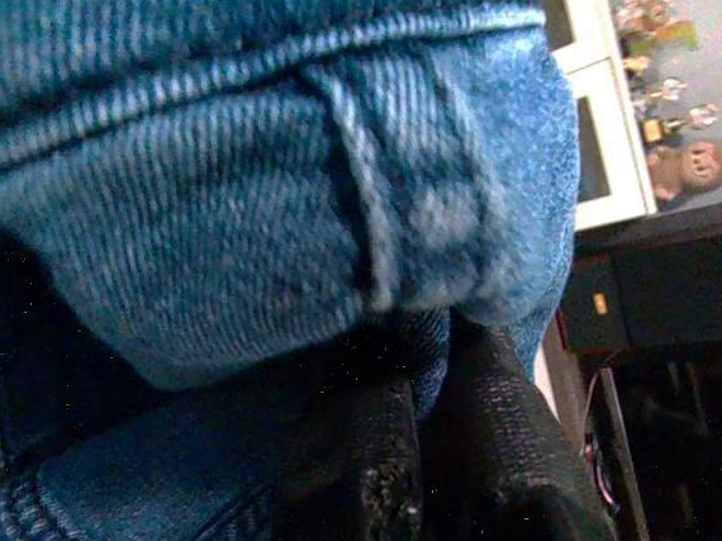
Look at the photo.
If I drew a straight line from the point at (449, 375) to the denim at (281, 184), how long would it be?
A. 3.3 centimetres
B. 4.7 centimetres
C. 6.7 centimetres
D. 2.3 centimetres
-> A
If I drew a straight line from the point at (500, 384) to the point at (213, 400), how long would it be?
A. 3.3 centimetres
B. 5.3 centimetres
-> B
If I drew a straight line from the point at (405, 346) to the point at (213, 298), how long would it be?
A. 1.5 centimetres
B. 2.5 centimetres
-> B
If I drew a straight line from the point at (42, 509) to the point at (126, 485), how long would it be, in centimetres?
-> 1.6 centimetres
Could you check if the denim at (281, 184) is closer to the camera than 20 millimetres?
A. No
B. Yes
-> A
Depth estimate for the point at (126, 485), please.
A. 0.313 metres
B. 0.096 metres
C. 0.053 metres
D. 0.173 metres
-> B
